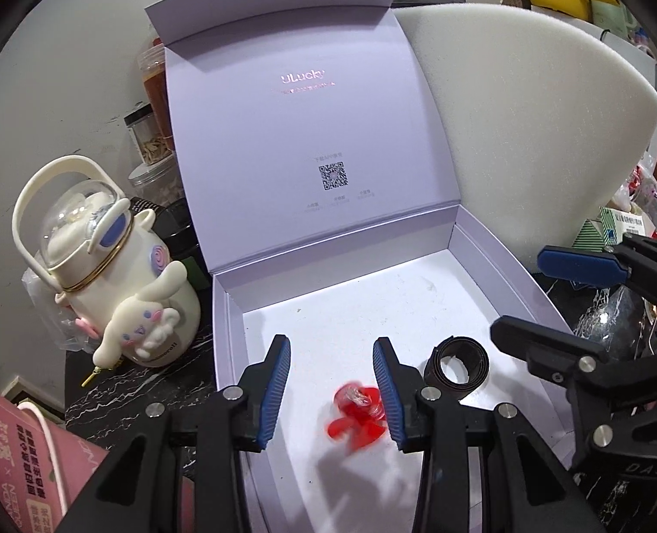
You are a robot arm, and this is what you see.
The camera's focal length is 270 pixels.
What is the distance between the camera and point (x=110, y=267)? Round it. Tell me briefly.
Point (x=110, y=267) sits 13 cm from the camera.
Estimate the camera's range to point (x=303, y=303). Round it. Tell me briefly.
Point (x=303, y=303) lies at roughly 23 cm from the camera.
From the camera's point of view, is point (x=185, y=208) or point (x=495, y=276) farther away? Tell me briefly.
Of point (x=495, y=276) and point (x=185, y=208), the more remote from the camera is point (x=185, y=208).
what is distance of point (x=275, y=115) to the camera
Round it. Tell me briefly.
The depth of point (x=275, y=115) is 18 cm.
How do point (x=390, y=369) and point (x=190, y=316) compare, which is closer to the camera? Tell me briefly.
Between point (x=390, y=369) and point (x=190, y=316), the one that comes first in depth is point (x=390, y=369).
What is the direct line distance between point (x=275, y=115) and point (x=185, y=208)? Round it. Tell me briefly.
Point (x=275, y=115) and point (x=185, y=208) are 13 cm apart.
I want to know how far point (x=390, y=369) is from point (x=495, y=276). Round it. Tell me briefly.
The straight-line distance between point (x=390, y=369) and point (x=495, y=276) is 16 cm.
